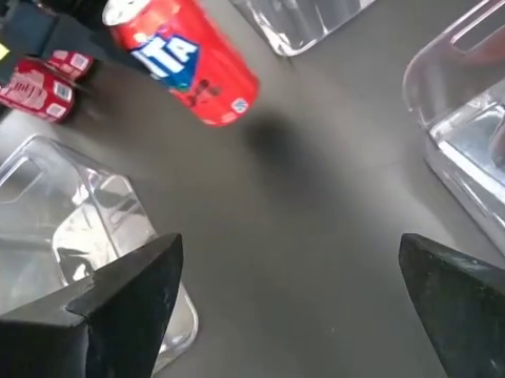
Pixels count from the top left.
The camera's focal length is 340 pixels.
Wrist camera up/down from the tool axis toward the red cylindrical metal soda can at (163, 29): up
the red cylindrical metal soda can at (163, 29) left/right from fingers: left 7.4 cm
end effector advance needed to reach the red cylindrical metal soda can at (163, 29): 15.3 cm
